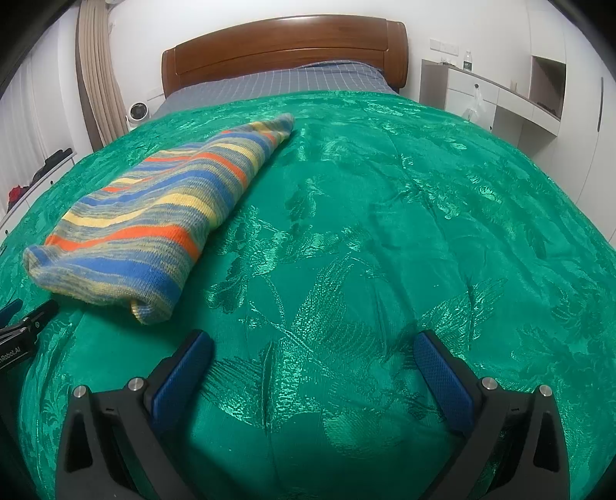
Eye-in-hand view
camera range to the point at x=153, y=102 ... 134.8 centimeters
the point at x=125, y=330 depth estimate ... 8.5 centimeters
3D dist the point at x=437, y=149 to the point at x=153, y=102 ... 227.7 centimeters
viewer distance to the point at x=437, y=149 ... 23.7 centimeters
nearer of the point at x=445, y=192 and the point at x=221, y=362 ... The point at x=221, y=362
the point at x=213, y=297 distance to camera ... 10.2 centimeters
